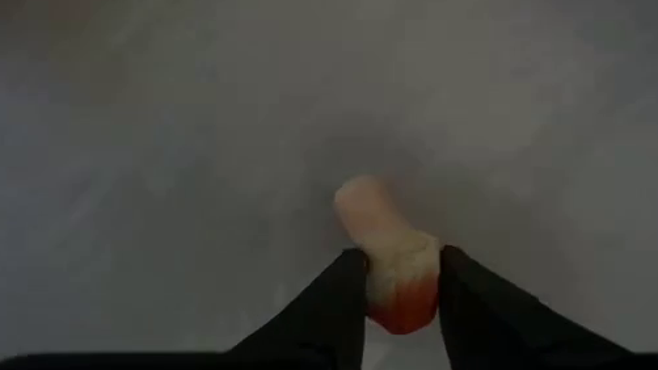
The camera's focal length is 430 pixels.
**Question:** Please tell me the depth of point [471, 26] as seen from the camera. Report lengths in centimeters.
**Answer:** around 13.2 cm

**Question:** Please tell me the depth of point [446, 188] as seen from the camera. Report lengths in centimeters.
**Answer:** around 13.3 cm

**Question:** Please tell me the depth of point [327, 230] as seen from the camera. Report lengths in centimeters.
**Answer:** around 13.6 cm

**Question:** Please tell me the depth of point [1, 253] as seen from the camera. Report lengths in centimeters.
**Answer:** around 14.3 cm

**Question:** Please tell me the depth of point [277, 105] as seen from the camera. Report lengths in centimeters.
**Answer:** around 13.6 cm

